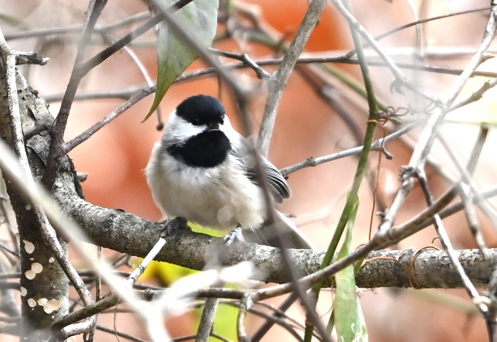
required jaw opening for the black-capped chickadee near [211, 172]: 57 mm
